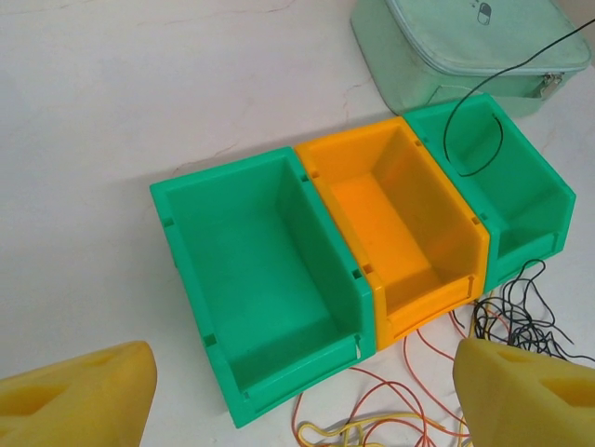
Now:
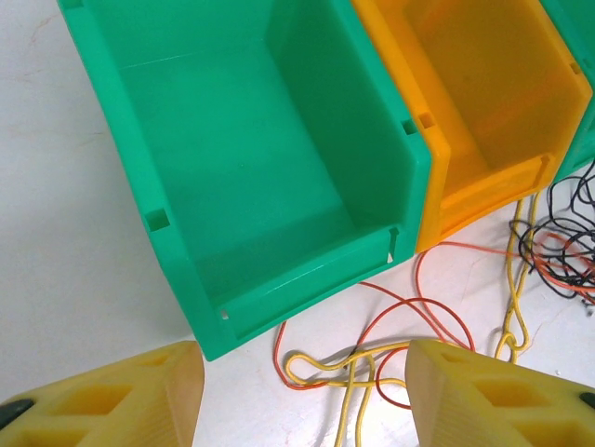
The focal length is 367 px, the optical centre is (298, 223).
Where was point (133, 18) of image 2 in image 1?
[195, 211]
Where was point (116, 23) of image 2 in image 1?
[185, 215]
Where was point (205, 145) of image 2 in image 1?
[237, 280]
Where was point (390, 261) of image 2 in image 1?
[358, 356]
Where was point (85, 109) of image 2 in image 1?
[163, 261]
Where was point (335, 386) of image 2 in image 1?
out of view
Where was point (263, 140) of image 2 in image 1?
[275, 273]
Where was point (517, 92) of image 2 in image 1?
[447, 232]
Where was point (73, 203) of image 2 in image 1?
[155, 323]
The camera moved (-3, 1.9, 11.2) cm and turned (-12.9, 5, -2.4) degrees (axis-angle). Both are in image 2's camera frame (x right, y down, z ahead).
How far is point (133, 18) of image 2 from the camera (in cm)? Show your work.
Same point in image 1: (195, 211)
Lens distortion: small
With the camera's turn undone = (195, 211) rotated by (12.9, -5, 2.4) degrees = (157, 119)
Parallax in y = 119 − 18 = 101 px
Pixels from centre = 119 − 223 = -104 px
Depth = (focal length × move down − pixels from centre × move ahead) ÷ parallax = (367 × 1.9 − (-104) × 11.2) ÷ 101 = (697.3 − (-1164.8)) ÷ 101 = 1862.1 ÷ 101 = 18.4 cm
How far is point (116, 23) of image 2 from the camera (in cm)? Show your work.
Same point in image 1: (185, 215)
Lens distortion: small
With the camera's turn undone = (185, 215) rotated by (12.9, -5, 2.4) degrees = (147, 123)
Parallax in y = 123 − 23 = 100 px
Pixels from centre = 123 − 223 = -100 px
Depth = (focal length × move down − pixels from centre × move ahead) ÷ parallax = (367 × 1.9 − (-100) × 11.2) ÷ 100 = (697.3 − (-1120)) ÷ 100 = 1817.3 ÷ 100 = 18.2 cm
